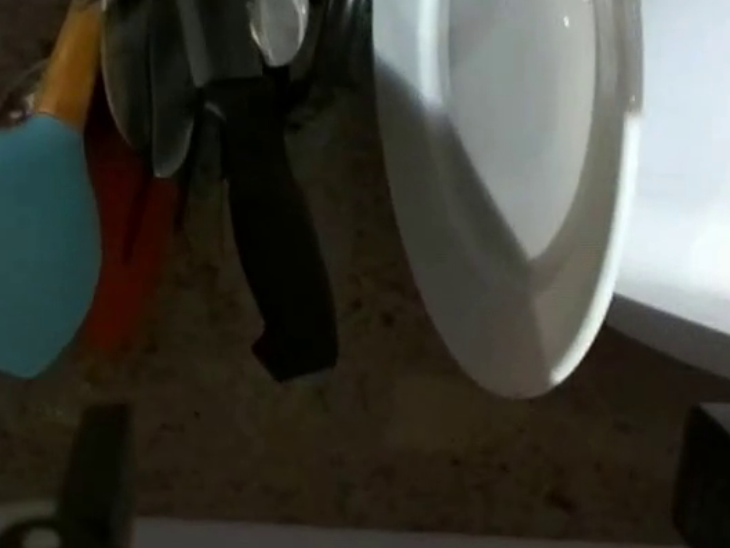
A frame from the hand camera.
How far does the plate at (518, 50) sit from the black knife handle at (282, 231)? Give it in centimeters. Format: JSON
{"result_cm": 9.9}
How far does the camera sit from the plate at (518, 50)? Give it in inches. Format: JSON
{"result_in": 14.1}
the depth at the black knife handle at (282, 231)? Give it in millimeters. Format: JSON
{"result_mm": 358}
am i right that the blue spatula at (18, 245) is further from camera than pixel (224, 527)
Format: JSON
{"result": false}
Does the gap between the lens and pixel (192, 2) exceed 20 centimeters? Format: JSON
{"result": true}
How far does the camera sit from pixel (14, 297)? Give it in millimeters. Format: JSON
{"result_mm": 339}
